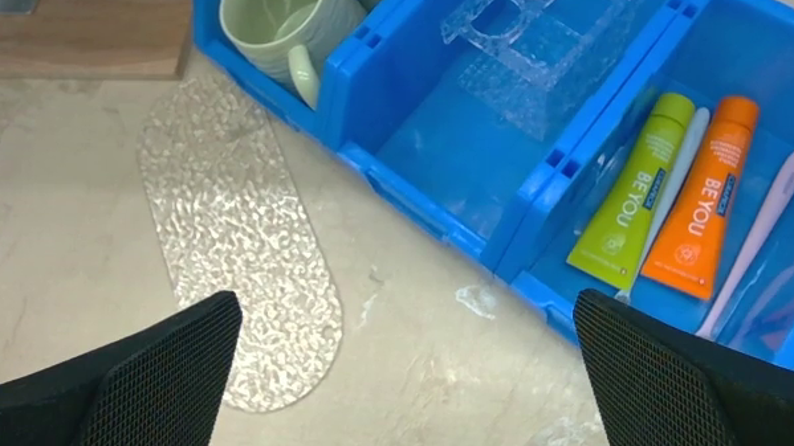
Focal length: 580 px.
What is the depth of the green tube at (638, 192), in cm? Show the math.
True size ≈ 14.9 cm
Edge pixels: (596, 277), (686, 98)
Apparent size = √((686 - 596)² + (277 - 98)²) = 200 px
Distance from the camera = focal length × true size / apparent size = 580 × 14.9 / 200 = 43.2 cm
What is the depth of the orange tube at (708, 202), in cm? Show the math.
True size ≈ 15.1 cm
Edge pixels: (673, 289), (750, 100)
Apparent size = √((750 - 673)² + (289 - 100)²) = 204 px
Distance from the camera = focal length × true size / apparent size = 580 × 15.1 / 204 = 42.9 cm
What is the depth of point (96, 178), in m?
0.495
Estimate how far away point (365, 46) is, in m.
0.380
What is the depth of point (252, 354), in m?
0.420
